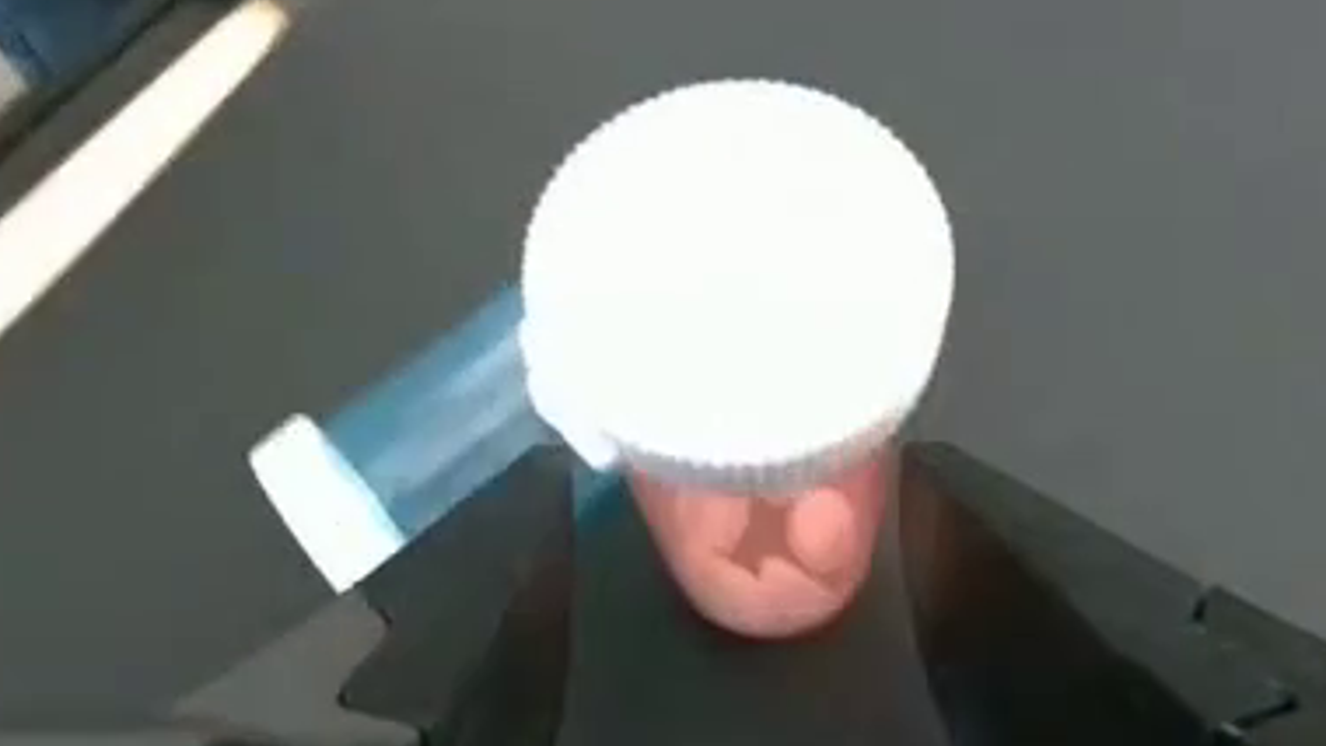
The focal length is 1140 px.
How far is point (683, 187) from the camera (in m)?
0.066
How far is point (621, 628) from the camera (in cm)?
12.0
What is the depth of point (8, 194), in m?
0.161
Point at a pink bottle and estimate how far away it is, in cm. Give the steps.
Position in the image: (750, 373)
Opposite edges: (525, 281), (912, 405)
Span in the image = √((912 - 525)² + (405 - 281)²) = 406 px
Physical span ≈ 2.4 cm
Distance = focal length × physical span / span in the image = 1140 × 2.4 / 406 = 6.7 cm
